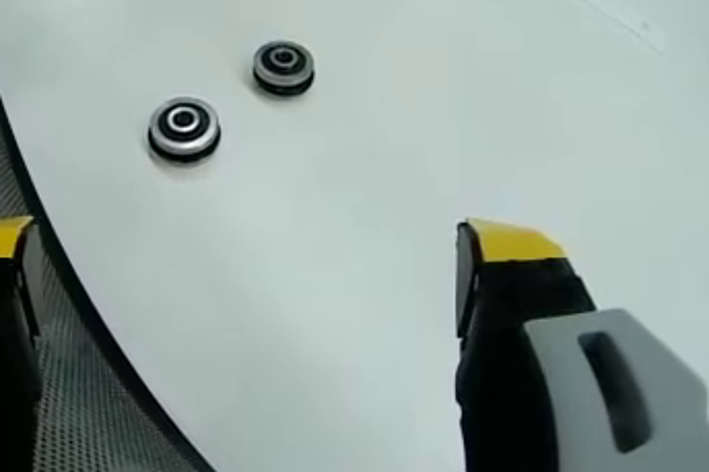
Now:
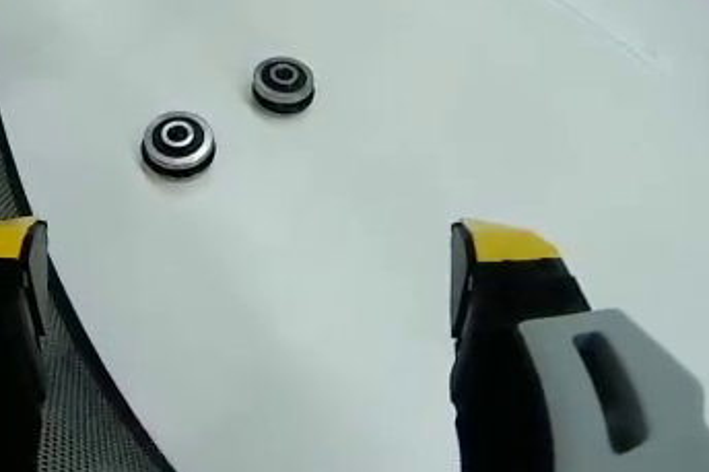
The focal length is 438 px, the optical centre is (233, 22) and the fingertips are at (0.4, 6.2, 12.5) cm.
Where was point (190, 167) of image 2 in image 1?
[196, 152]
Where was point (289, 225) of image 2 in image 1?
[296, 206]
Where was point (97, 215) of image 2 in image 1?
[107, 203]
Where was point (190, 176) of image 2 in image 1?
[196, 160]
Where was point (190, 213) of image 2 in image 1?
[196, 199]
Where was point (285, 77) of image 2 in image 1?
[285, 60]
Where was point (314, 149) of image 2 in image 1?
[315, 132]
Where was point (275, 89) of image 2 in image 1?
[275, 72]
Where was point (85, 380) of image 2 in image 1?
[104, 374]
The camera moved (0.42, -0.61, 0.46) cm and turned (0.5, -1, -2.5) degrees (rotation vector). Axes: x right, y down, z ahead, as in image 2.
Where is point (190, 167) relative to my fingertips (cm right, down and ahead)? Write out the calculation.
Same point in image 1: (196, 152)
Lens distortion: too large to triangulate
Estimated depth ≈ 23.9 cm
Right of the camera ≈ -2.4 cm
Down from the camera ≈ 8.3 cm
From the fingertips = (right, down, depth) - fingertips = (-2.4, 8.3, 23.9) - (0.4, 6.2, 12.5) = (-2.8, 2.1, 11.4) cm
Between the fingers? no
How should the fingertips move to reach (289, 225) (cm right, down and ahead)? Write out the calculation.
Same point in image 1: (296, 206)
Lens distortion: too large to triangulate
Estimated depth ≈ 22.3 cm
Right of the camera ≈ 3.1 cm
Down from the camera ≈ 11.3 cm
From the fingertips = (right, down, depth) - fingertips = (3.1, 11.3, 22.3) - (0.4, 6.2, 12.5) = (2.7, 5.1, 9.8) cm
Between the fingers? no
